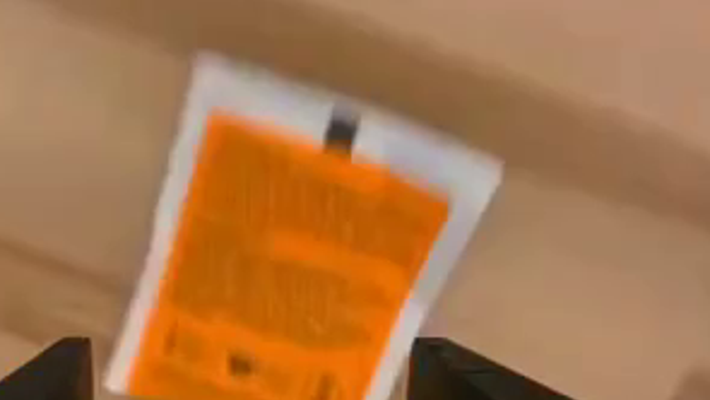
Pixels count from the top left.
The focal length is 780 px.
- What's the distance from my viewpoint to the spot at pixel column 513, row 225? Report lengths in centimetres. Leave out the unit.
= 18.2
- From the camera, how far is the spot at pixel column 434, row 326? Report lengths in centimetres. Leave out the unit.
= 18.7
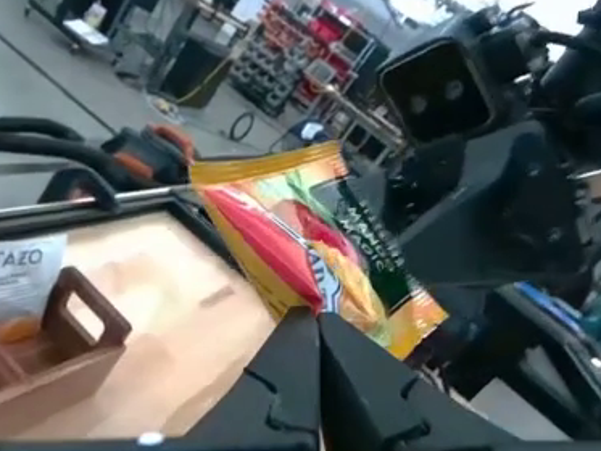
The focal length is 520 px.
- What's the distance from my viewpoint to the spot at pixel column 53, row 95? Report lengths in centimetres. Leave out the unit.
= 319.6
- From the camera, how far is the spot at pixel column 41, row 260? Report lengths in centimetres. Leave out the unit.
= 33.7
